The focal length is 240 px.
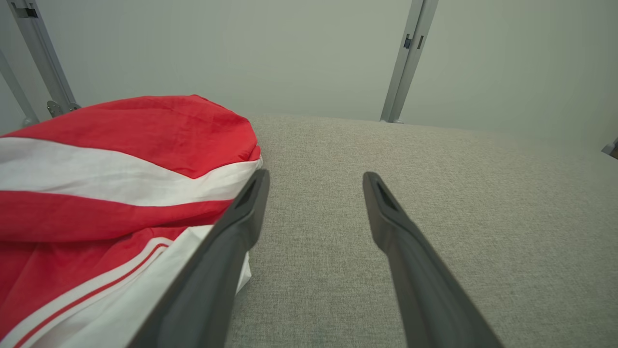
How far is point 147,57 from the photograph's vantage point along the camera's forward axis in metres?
0.529

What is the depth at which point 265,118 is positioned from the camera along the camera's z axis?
0.399 meters

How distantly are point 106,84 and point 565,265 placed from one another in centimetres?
87.3

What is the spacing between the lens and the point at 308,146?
33.3cm

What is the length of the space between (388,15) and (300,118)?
1.159ft

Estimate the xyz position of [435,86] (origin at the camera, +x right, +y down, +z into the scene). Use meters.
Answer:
(0.362, -0.230, 0.657)

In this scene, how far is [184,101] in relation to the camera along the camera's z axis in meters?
0.238

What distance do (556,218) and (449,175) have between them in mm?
128

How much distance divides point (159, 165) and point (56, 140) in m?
0.066

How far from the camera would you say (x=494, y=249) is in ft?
0.723

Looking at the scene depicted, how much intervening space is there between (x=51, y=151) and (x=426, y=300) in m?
0.227

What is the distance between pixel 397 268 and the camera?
0.074 metres

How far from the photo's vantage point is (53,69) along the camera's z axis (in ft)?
1.769

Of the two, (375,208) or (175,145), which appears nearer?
(375,208)

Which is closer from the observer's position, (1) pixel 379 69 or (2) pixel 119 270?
(2) pixel 119 270

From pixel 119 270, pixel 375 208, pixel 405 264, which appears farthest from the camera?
pixel 119 270

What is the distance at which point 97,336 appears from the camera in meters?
0.108

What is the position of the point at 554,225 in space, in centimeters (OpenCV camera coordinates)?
(28.2, 6.7, 25.3)

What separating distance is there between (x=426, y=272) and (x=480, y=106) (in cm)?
84.4

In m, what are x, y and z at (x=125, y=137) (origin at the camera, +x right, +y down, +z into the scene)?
(-0.143, -0.024, 0.179)

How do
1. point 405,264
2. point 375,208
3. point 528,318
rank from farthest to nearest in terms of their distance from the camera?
point 528,318, point 375,208, point 405,264

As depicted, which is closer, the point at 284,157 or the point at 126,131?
the point at 126,131

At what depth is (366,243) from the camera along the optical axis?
0.700ft
